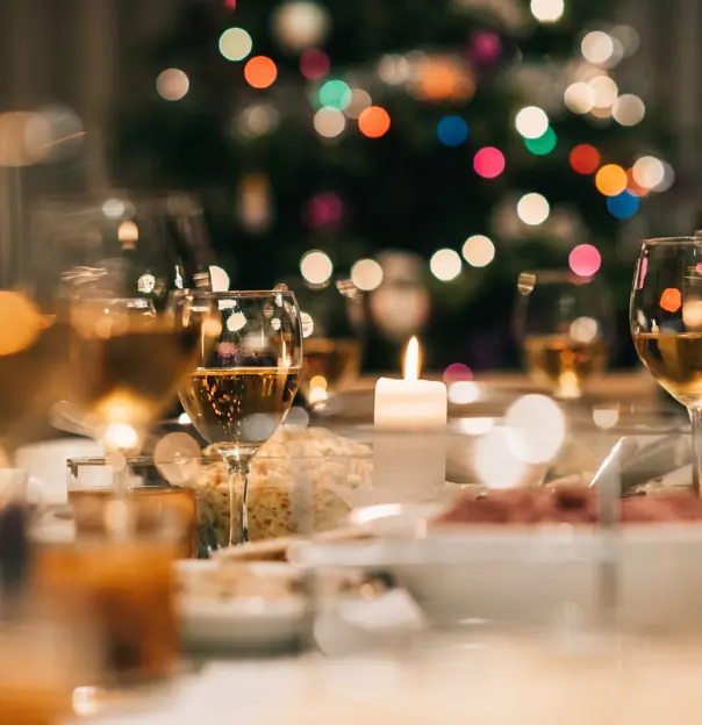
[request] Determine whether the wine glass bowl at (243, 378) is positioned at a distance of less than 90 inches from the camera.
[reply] yes
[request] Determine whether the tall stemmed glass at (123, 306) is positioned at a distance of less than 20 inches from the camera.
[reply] no
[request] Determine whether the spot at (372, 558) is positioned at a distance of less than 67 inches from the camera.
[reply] yes
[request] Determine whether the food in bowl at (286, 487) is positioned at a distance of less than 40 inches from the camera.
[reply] no
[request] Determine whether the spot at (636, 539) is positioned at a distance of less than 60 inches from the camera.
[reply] yes
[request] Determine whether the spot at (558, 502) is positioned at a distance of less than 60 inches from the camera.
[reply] yes
